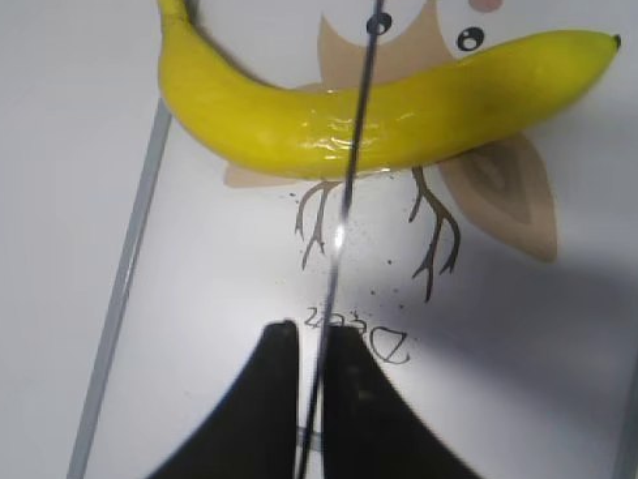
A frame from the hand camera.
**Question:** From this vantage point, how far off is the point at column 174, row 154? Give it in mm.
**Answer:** Approximately 280mm

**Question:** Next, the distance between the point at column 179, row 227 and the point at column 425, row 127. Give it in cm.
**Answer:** Approximately 11.8cm

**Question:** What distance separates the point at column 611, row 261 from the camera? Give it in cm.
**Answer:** Approximately 25.0cm

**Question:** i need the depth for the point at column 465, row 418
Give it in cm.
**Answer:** Approximately 26.0cm

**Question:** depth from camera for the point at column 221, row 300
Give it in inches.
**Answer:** Approximately 10.9in

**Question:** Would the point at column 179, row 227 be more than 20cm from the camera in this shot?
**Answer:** Yes

